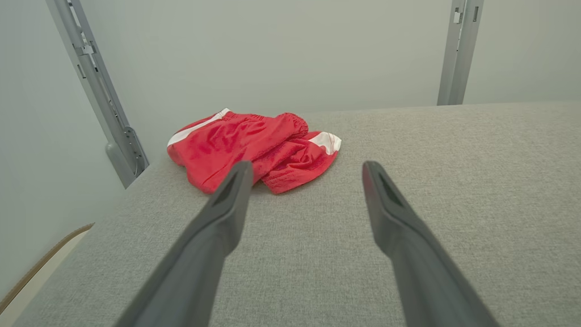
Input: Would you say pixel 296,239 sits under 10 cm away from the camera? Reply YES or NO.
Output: NO
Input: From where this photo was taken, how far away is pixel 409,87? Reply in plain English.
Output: The distance between the lens and pixel 409,87 is 76.8 cm.
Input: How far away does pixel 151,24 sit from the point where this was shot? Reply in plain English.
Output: Pixel 151,24 has a depth from the camera of 73.4 cm.
